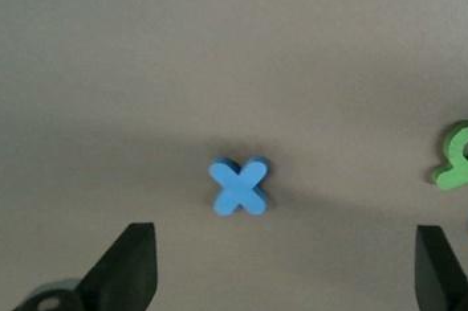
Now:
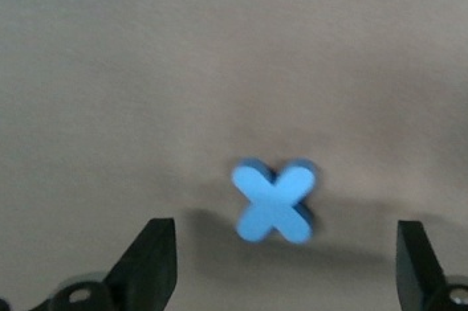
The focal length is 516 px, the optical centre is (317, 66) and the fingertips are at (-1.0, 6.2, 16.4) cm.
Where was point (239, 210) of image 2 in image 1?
[214, 194]
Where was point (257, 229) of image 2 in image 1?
[228, 207]
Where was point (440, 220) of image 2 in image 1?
[356, 194]
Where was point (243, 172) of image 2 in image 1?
[216, 167]
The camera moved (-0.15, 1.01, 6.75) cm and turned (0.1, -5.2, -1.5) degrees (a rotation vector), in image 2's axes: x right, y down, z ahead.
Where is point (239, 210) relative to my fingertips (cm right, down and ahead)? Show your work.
Match in image 1: (214, 194)
Lens distortion: small
Corrected for the turn = (214, 194) rotated by (-0.1, 5.2, 1.5) degrees = (259, 191)
Shift in x = 259 - 239 = 20 px
Pixels from centre = 259 - 317 = -58 px
Depth = (focal length × move right - pixels from centre × move ahead) / shift = (516 × (-0.15) - (-58) × 6.75) / 20 = (-77.4 - (-391.5)) / 20 = 314.1 / 20 = 15.7 cm
Right of the camera = (x - centre x) × depth / focal length = (239 - 317) × 15.7 / 516 = -2.4 cm
Down from the camera = (y - centre y) × depth / focal length = (210 - 66) × 15.7 / 516 = 4.4 cm
Offset = (right, down, depth) - fingertips = (-2.4, 4.4, 15.7) - (-1.0, 6.2, 16.4) = (-1.4, -1.8, -0.7) cm
Would the fingertips close on that exact spot? no
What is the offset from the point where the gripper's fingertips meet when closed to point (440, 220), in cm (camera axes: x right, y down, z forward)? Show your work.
Match in image 1: (356, 194)
Lens distortion: small
Corrected for the turn = (356, 194) rotated by (-0.1, 5.2, 1.5) degrees = (400, 198)
Shift in x = 400 - 440 = -40 px
Pixels from centre = 400 - 317 = 83 px
Depth = (focal length × move right - pixels from centre × move ahead) / shift = (516 × (-0.15) - 83 × 6.75) / (-40) = (-77.4 - 560.25) / (-40) = -637.65 / (-40) = 15.9 cm
Right of the camera = (x - centre x) × depth / focal length = (440 - 317) × 15.9 / 516 = 3.8 cm
Down from the camera = (y - centre y) × depth / focal length = (220 - 66) × 15.9 / 516 = 4.7 cm
Offset = (right, down, depth) - fingertips = (3.8, 4.7, 15.9) - (-1.0, 6.2, 16.4) = (4.8, -1.5, -0.5) cm
Would the fingertips close on that exact spot? maybe
